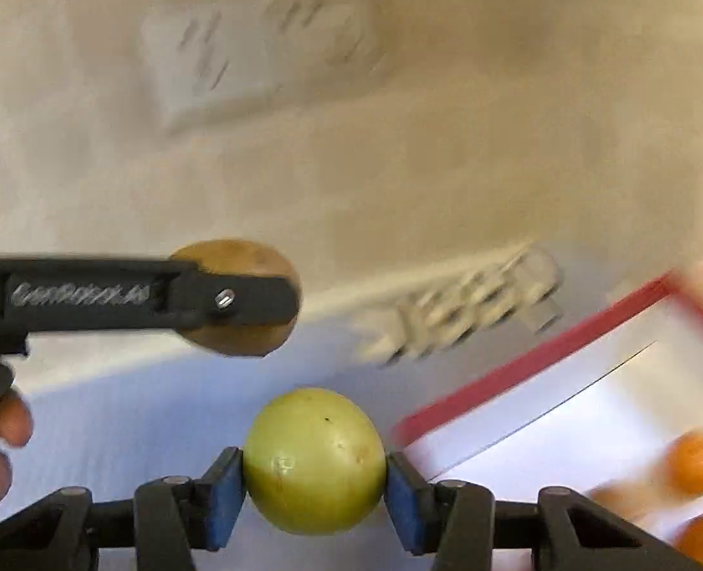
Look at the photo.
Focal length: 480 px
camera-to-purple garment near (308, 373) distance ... No purple garment in this image
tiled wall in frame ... Yes
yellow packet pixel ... No yellow packet in this image
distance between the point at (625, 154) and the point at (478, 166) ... 131 millimetres
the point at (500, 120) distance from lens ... 383 millimetres
